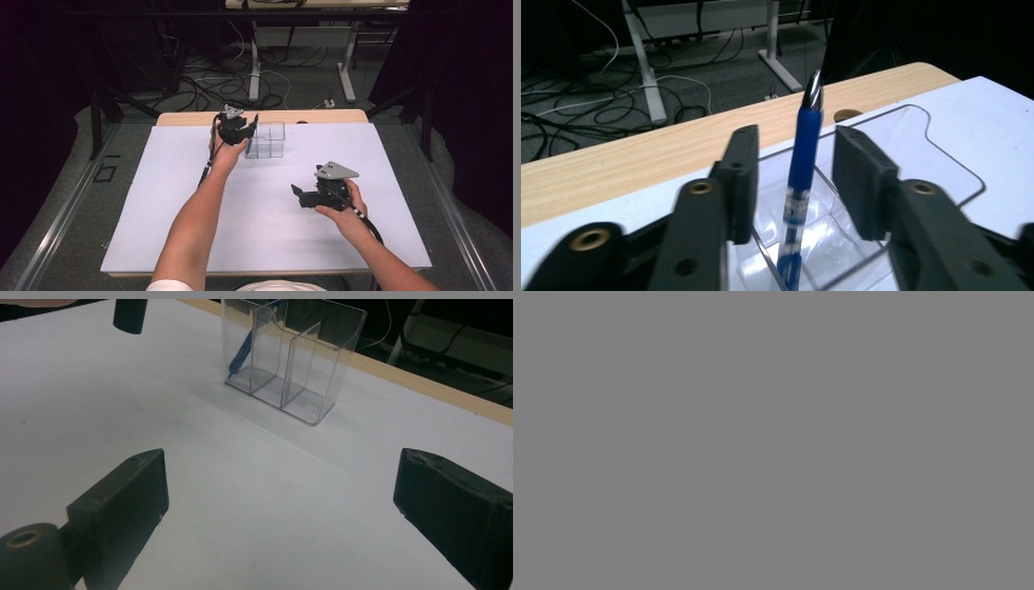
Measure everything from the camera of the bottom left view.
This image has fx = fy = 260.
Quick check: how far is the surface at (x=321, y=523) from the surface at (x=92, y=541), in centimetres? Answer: My estimate is 16.9 cm.
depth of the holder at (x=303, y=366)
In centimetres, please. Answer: About 24.4 cm from the camera.
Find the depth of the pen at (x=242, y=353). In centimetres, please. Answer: 27.8 cm, roughly.
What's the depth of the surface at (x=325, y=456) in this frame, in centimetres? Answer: It's about 24.7 cm away.
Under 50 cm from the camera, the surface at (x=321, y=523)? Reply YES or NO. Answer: YES
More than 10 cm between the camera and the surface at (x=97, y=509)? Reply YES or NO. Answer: NO
